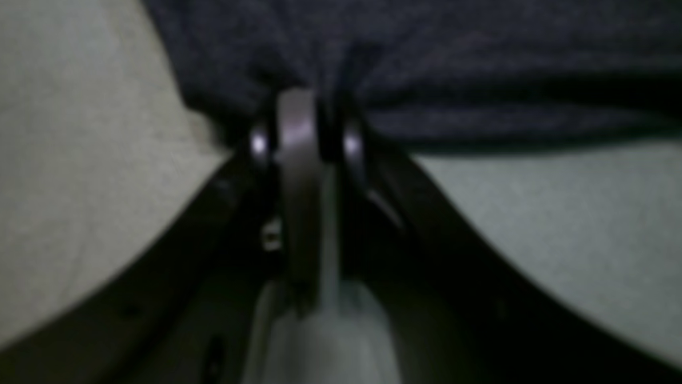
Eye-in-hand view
Input: depth from camera for point column 232, row 203
I need it in millimeters.
Output: 79
Input: What's the distance to point column 124, row 322 from the camera position? I need it in millimeters.
Output: 55
Input: Which is nearest the camera out of point column 89, row 351 and point column 229, row 186?
Output: point column 89, row 351
Input: Report the depth value at point column 37, row 363. I need it in millimeters.
Output: 49
Input: Find the distance between point column 234, row 176 and the camera. I need it in millimeters.
Output: 86
Input: Estimate how far from the lens point column 103, row 346 is. I need it in millimeters.
Output: 51
